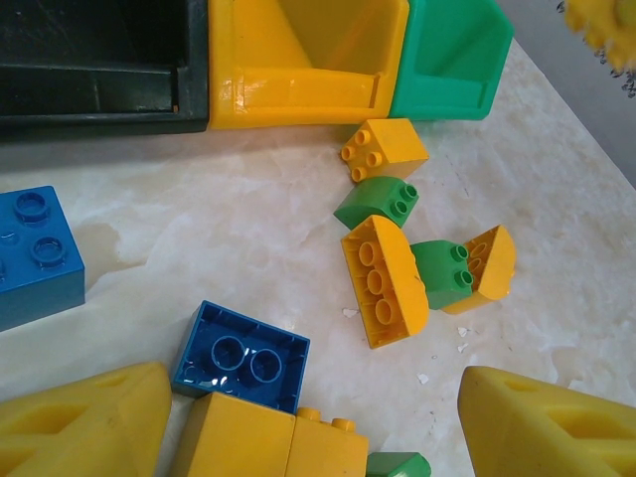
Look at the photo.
**Would the curved yellow brick at (493,252) survive a crop that discards everything to the right of the gripper?**
No.

**If you slide a sheet of paper up over the printed photo from its bottom edge, which of the blue lego at (235,355) or the curved yellow brick at (493,252) gets hidden first?**
The blue lego.

**If a visual-servo error is the curved yellow brick at (493,252)'s pixel position minus the blue brick at (41,260)'s, does the x part of that error point left or right?**
Right.

**After rotating the picture a whole turn, is the blue brick at (41,260) on the right or left of the blue lego at (235,355)?**
Left.

**If you convert top-origin pixel y to y-up coordinates using y' = height - y, which has the larger y', the curved yellow brick at (493,252) or the blue lego at (235,355)?**
The curved yellow brick.

**Sorting items by how far they are from the camera, farthest first, does the blue brick at (41,260) come after the curved yellow brick at (493,252)?**
Yes.

